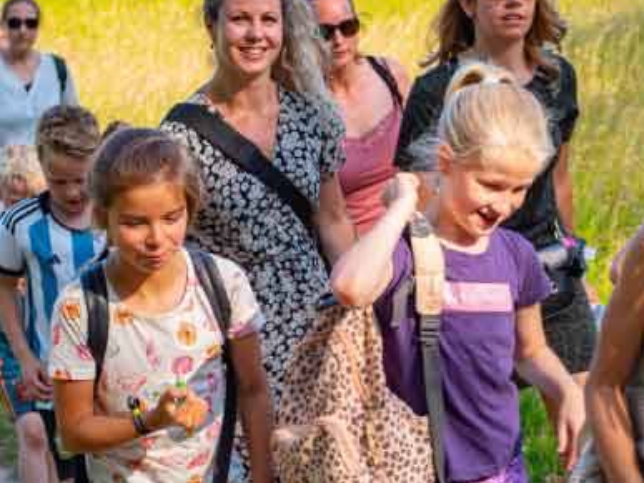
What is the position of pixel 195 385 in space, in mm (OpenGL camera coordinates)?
(-315, -359, -4507)

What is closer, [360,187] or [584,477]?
[584,477]

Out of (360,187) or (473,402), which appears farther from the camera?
(360,187)

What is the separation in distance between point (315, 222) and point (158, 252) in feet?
4.02

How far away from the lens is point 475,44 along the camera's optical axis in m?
6.33

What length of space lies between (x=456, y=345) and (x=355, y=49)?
9.90 ft

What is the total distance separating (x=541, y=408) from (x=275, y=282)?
309 cm

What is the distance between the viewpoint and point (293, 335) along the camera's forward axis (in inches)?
216

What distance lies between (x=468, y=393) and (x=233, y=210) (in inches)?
43.6

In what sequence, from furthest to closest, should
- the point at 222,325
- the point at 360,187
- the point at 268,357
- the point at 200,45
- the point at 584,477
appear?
the point at 200,45 > the point at 360,187 > the point at 268,357 > the point at 222,325 > the point at 584,477

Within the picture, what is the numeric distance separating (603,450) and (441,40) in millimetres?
2886

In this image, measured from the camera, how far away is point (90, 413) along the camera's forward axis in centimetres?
439

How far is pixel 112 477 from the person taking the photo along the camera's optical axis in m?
4.50

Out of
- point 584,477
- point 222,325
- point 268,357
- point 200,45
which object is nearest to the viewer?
point 584,477

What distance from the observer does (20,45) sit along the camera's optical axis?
10.1 m

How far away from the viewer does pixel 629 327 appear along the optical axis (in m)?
3.73

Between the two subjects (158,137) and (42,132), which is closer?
(158,137)

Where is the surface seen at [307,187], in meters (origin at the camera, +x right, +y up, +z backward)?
(-0.04, 0.16, -5.45)

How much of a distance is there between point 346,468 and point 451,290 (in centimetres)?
53

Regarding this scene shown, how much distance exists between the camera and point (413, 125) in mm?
5981

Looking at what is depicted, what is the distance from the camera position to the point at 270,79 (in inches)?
217

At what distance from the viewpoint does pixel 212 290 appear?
455 centimetres

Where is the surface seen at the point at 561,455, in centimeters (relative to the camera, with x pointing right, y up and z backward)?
(63, -56, -473)
